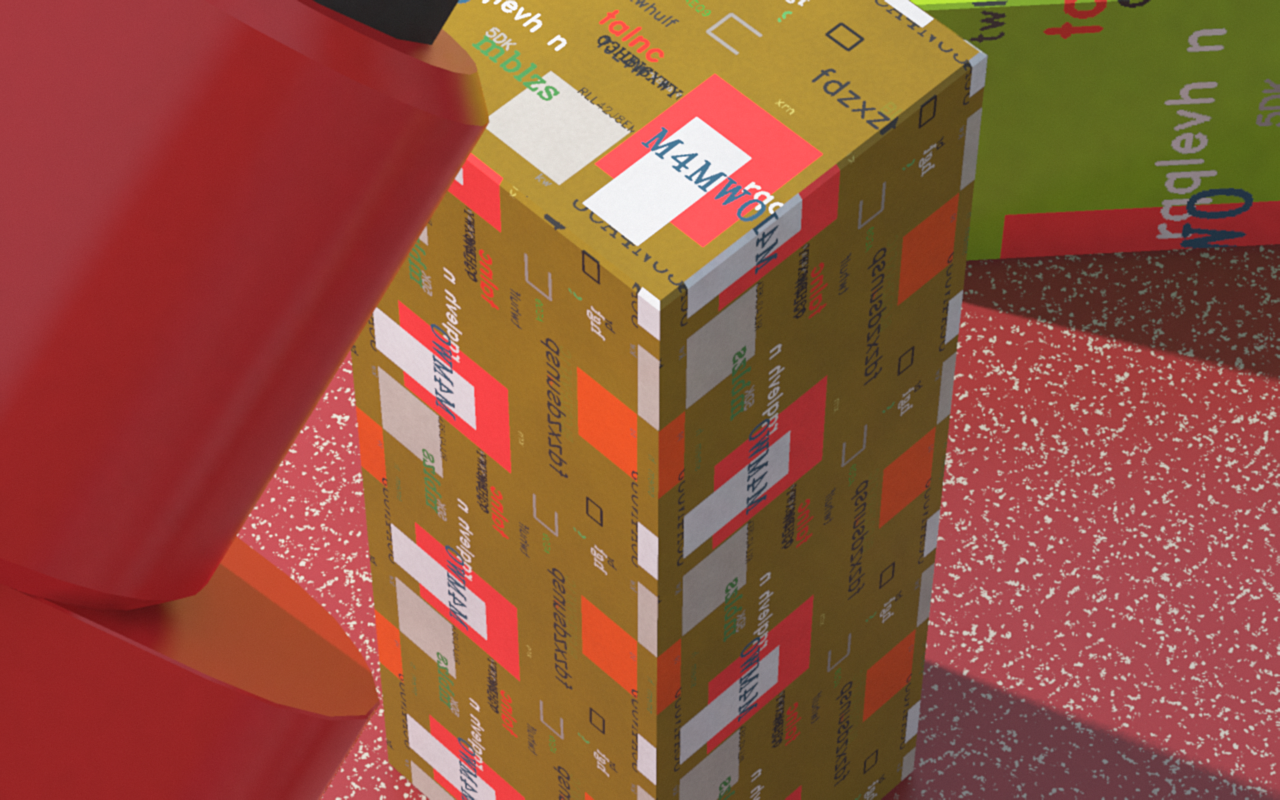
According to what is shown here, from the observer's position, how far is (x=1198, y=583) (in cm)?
75.1

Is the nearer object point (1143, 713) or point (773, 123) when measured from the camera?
point (773, 123)

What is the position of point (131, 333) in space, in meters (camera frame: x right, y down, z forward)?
(-0.039, -0.005, 0.305)

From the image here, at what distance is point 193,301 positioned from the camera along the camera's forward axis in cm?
30.7

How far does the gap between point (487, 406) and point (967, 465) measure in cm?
18.6

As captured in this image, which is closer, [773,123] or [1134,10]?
[773,123]

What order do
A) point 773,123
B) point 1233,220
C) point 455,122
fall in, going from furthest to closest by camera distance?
point 1233,220 > point 773,123 > point 455,122

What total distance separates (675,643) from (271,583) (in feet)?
0.85

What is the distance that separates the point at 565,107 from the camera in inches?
22.26

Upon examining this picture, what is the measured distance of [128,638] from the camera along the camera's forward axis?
0.32m

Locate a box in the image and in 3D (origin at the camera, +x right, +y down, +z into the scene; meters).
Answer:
[673,403], at (0.005, 0.000, 0.564)

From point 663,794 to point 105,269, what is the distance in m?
0.35

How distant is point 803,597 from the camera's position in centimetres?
64.0

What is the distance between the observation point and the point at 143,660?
32.0 cm

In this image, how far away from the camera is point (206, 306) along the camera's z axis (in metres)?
0.31

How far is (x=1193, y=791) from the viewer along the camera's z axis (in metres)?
0.72

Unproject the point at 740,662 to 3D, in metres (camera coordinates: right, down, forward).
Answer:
(0.016, 0.042, 0.637)

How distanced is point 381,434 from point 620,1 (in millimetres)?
97
